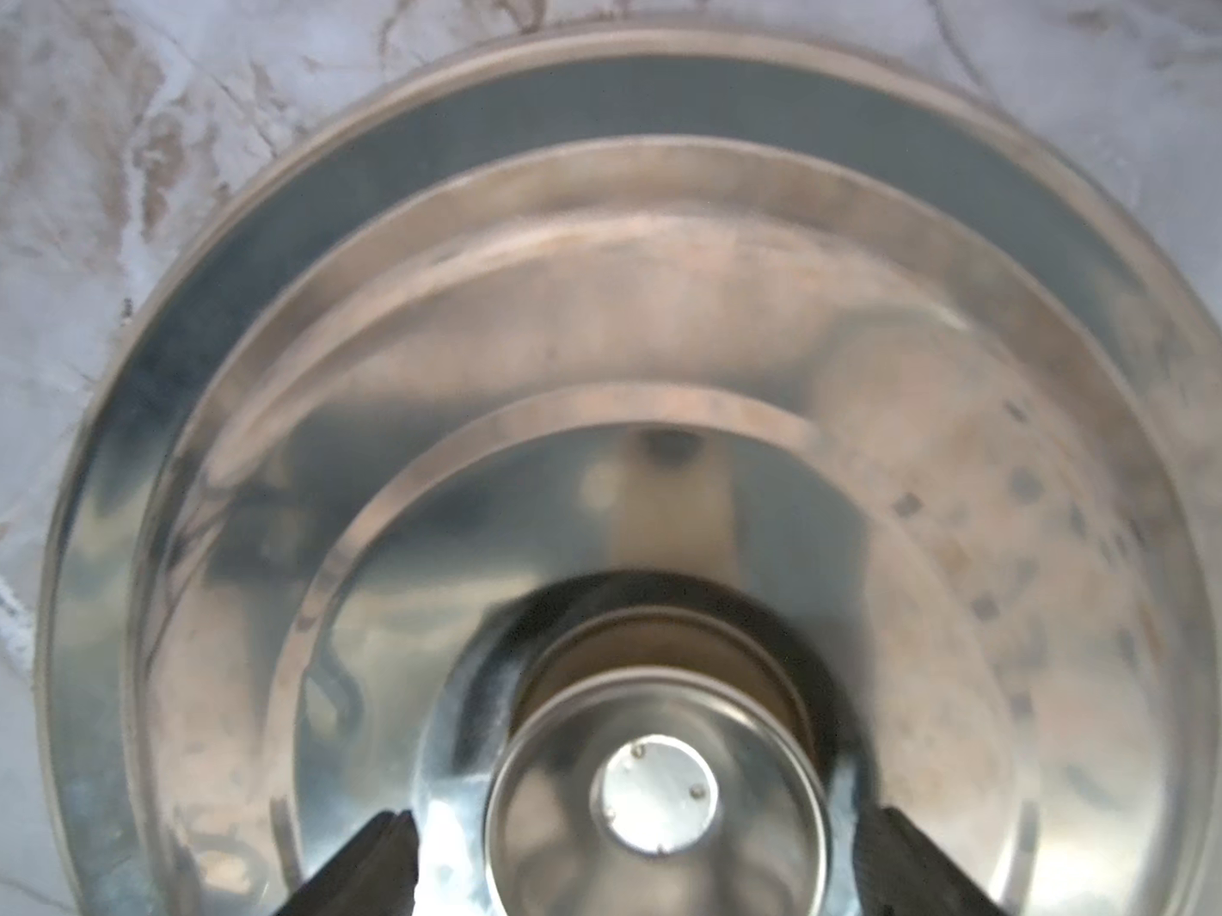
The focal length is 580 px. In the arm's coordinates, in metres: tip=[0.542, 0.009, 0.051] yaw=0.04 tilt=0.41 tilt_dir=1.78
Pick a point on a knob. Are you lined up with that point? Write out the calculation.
Knob: pixel (660, 847)
Spot straight below the gripper: (649, 804)
Gap right in the image ≈ 0.002 m
Gap up in the image ≈ -0.008 m
Image right, in the arm's axes = (cos(yaw), sin(yaw)) = (cos(0.04), sin(0.04)) = (0.999, 0.040)
Image up, in the arm's axes = (-sin(yaw), cos(yaw)) = (-0.040, 0.999)
Move = gap right × image right + gap up × image up = 0.002 × (0.999, 0.040) + (-0.008) × (-0.040, 0.999) = (0.002, -0.008) m
New position = tip + move = (0.542, 0.009) + (0.002, -0.008) = (0.544, 0.001) m
Distance to move = √(0.002² + (-0.008)²) = 0.008 m
Lined up (within 0.02 m)? 0.008 < 0.02, so yes
